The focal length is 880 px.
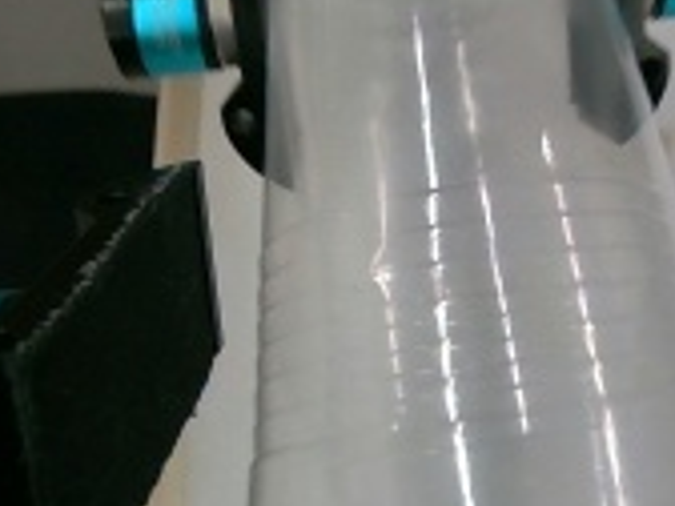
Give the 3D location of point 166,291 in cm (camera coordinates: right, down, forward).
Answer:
(-1.7, 0.4, 9.2)

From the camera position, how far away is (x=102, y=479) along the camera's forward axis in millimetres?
80

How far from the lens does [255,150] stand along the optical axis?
0.135 metres

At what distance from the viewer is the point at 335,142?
106 mm

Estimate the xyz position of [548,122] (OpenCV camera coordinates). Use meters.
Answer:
(0.025, -0.016, 0.101)

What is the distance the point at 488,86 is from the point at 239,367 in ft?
0.500

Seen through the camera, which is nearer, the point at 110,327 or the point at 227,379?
the point at 110,327

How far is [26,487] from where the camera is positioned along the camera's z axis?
0.071m

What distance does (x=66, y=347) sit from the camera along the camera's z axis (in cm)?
7.4

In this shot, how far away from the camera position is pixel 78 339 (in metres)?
0.075

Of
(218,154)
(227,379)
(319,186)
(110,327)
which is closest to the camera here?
(110,327)

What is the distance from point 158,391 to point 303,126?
0.038 m

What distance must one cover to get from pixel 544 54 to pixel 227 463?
15.5 cm

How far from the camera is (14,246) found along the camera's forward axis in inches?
16.60

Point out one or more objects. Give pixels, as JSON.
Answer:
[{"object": "cup", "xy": [500, 351]}]

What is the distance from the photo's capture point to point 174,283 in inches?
3.69

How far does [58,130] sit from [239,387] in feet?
0.917

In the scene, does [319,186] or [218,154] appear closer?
[319,186]
